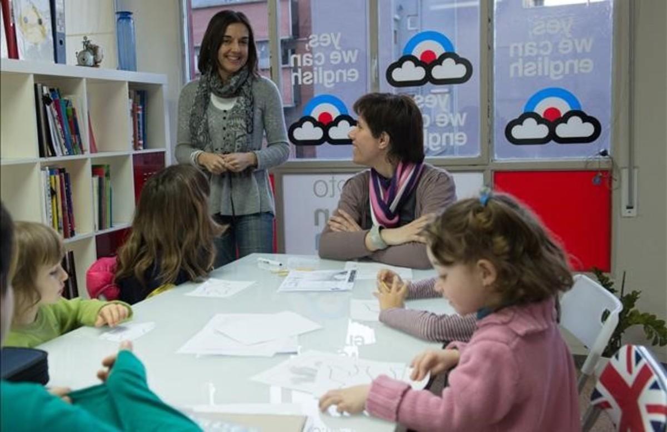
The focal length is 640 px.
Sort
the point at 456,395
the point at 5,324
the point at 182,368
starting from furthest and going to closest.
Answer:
the point at 182,368
the point at 456,395
the point at 5,324

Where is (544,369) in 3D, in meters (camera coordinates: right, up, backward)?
(0.38, -0.27, -1.13)

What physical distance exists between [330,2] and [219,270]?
205 cm

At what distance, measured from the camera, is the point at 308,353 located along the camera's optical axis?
1.38 m

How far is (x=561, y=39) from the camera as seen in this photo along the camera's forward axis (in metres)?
3.36

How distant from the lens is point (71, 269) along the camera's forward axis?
103 centimetres

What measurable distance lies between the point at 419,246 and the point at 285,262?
0.52 m

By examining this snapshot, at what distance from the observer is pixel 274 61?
377 centimetres

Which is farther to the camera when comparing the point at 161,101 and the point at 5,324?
the point at 161,101

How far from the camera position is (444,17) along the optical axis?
139 inches

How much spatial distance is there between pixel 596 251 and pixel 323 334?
2.38 metres

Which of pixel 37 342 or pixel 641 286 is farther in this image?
pixel 641 286

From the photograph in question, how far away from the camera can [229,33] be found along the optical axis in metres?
2.78

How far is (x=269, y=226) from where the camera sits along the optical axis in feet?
9.37

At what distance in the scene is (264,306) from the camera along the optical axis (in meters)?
1.78

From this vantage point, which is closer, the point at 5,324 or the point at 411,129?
the point at 5,324

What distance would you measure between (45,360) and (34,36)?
518 mm

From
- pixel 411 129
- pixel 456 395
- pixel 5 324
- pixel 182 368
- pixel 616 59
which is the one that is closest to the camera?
pixel 5 324

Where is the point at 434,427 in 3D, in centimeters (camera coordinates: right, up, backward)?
(17, -36, -108)

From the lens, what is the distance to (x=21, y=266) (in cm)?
85

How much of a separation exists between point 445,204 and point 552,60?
5.07 feet

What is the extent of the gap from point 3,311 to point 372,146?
1844 mm

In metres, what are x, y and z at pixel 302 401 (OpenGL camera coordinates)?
(-0.06, -0.33, -1.14)
